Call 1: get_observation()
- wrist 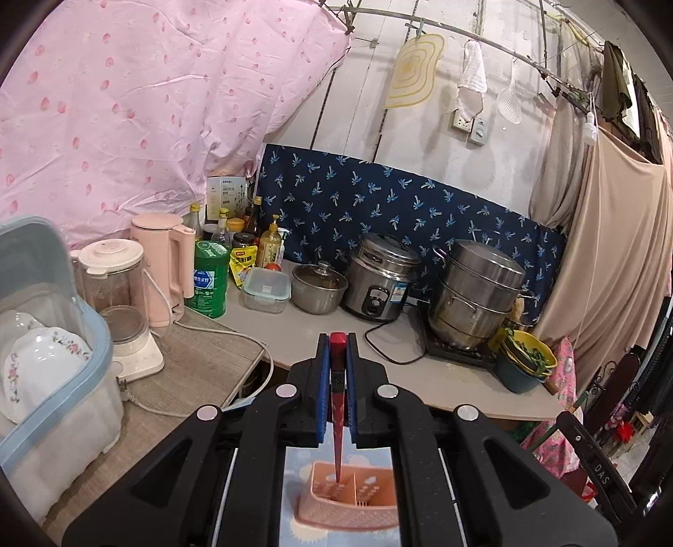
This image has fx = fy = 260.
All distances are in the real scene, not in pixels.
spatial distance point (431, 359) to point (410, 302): 39.7 cm
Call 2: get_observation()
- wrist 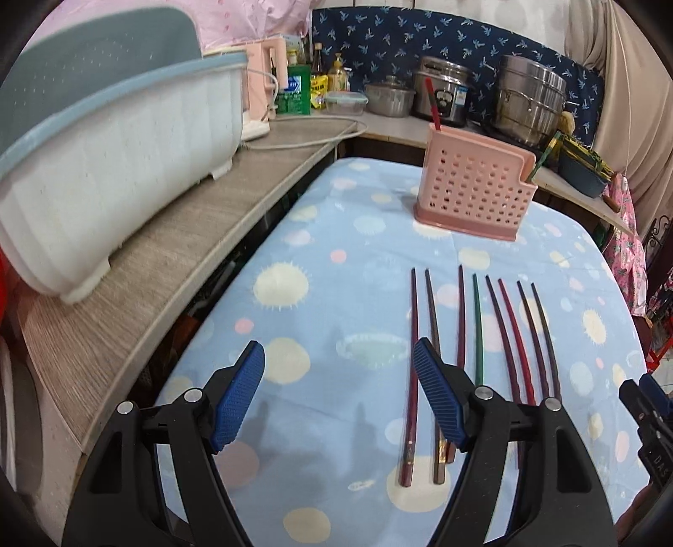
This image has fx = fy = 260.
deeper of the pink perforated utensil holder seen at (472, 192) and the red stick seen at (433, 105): the pink perforated utensil holder
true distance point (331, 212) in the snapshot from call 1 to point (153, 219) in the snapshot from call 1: 73.1 cm
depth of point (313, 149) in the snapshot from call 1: 107.5 cm
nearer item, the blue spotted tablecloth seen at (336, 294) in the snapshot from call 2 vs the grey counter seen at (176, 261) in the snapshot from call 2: the grey counter
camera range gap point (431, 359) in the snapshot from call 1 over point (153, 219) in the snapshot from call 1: 29.4 cm
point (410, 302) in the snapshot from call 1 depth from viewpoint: 111.5 cm
